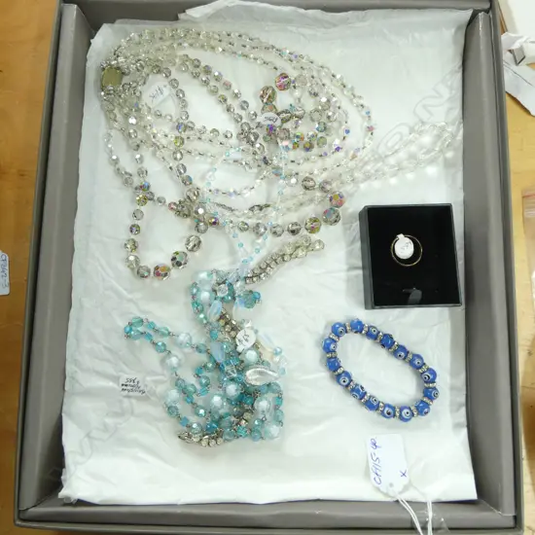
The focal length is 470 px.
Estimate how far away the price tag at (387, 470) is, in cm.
30.1
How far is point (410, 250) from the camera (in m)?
0.30
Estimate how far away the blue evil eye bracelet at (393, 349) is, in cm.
32.3
